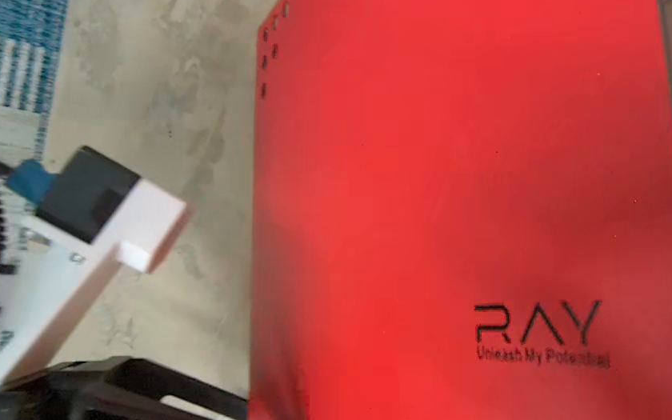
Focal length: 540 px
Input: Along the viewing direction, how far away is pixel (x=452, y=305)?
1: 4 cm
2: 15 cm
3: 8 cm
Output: 2
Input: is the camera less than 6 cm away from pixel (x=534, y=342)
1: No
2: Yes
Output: 1
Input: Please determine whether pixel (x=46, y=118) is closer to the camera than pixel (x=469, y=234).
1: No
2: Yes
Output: 1
